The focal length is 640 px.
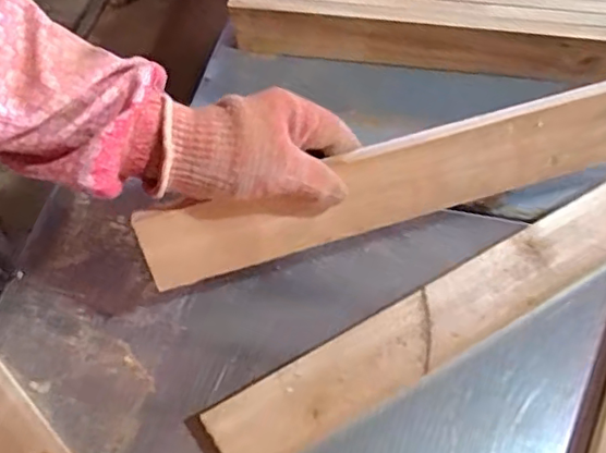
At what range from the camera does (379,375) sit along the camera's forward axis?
0.47 m

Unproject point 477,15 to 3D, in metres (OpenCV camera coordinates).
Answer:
(0.172, -0.208, 0.629)

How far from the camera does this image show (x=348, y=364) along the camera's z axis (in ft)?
1.57

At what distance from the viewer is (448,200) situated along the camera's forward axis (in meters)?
0.48

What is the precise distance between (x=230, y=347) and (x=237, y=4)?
13.57 inches

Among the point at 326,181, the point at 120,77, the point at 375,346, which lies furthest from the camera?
the point at 375,346

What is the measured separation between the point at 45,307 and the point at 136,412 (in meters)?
0.12

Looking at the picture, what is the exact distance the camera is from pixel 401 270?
0.55 meters

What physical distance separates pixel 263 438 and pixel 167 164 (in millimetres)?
206

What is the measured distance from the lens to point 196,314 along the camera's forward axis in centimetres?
52.3

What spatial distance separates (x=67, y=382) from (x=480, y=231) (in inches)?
14.31

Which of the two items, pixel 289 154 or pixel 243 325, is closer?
pixel 289 154

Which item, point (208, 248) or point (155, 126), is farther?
point (208, 248)

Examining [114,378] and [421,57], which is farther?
[421,57]

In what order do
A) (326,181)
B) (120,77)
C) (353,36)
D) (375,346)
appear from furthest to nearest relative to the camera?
(353,36) > (375,346) > (326,181) > (120,77)

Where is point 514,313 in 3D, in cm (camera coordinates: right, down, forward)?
(16.6, 6.8, 49.6)

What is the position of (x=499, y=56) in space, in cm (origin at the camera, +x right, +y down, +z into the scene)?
(19.8, -17.2, 64.3)

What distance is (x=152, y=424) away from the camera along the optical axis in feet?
1.56

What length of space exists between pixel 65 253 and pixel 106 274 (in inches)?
1.61

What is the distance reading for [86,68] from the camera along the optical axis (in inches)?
14.52

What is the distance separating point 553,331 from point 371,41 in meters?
0.34

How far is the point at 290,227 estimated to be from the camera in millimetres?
458

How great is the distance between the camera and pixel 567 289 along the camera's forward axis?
0.51 m
